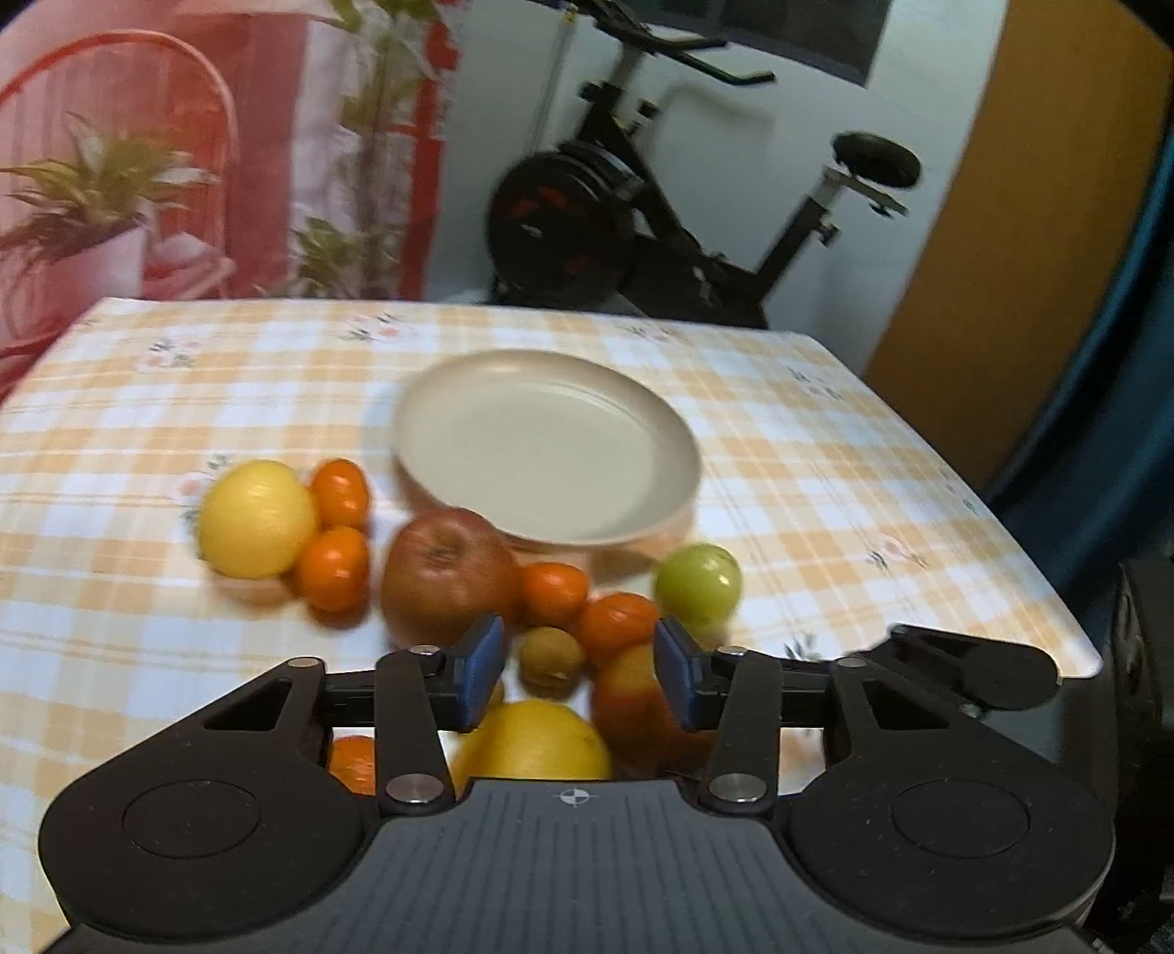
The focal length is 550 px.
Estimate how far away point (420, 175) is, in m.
0.879
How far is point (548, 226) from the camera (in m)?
1.351
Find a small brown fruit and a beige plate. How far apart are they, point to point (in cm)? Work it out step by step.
Small brown fruit: at (551, 657), depth ≈ 22.6 cm
Beige plate: at (547, 448), depth ≈ 35.9 cm
Difference across the image ≈ 10.0 cm
Depth difference = 35.9 - 22.6 = 13.3 cm
Distance = √(difference across the image² + depth difference²) = √(10.0² + 13.3²) = 16.6 cm
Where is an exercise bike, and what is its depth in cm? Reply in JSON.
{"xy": [660, 219], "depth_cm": 120.4}
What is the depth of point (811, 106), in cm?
106.5
